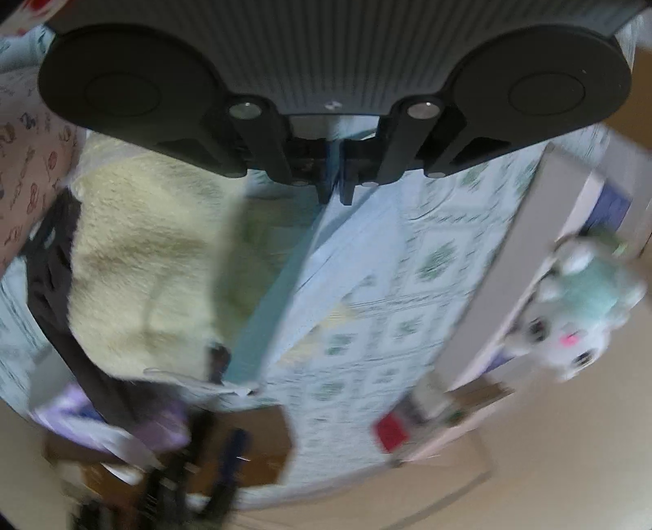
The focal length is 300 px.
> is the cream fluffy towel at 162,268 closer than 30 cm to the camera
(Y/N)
Y
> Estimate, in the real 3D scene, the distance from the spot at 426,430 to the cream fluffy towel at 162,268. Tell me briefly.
50.9 cm or so.
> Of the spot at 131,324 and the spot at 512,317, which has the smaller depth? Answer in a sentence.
The spot at 131,324 is nearer.
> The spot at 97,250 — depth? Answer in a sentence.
Its depth is about 11.4 cm.
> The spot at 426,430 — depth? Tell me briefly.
Maybe 47.5 cm.
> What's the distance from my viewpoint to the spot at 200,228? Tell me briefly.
Maybe 15.5 cm.
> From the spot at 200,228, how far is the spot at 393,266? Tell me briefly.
Around 16.9 cm, point to point.
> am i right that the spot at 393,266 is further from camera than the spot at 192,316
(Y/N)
Y
